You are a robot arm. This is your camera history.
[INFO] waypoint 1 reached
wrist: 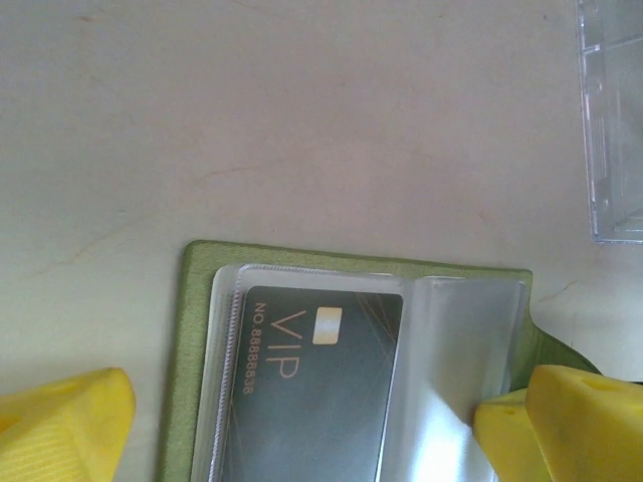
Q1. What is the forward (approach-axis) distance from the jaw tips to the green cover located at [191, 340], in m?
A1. 0.018 m

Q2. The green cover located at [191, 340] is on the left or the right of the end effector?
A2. left

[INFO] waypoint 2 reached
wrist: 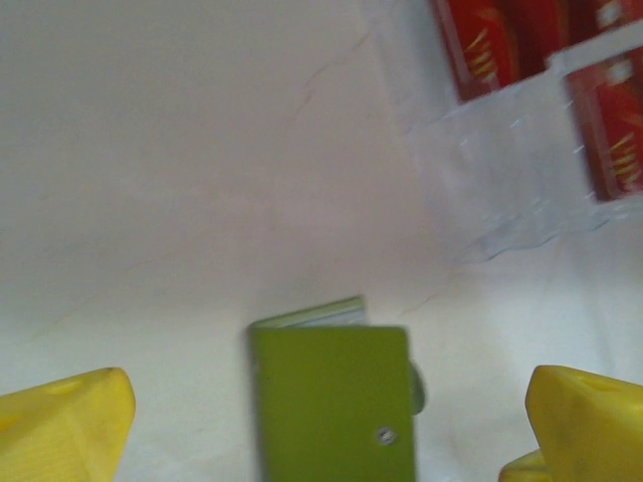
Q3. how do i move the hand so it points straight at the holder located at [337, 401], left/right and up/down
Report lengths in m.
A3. right: 0.005 m, then down: 0.081 m

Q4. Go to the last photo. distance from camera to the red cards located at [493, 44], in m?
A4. 0.237 m

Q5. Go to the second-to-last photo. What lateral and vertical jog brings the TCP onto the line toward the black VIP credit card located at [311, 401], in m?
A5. left: 0.005 m, then down: 0.026 m

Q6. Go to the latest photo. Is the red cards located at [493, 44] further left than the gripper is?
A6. no

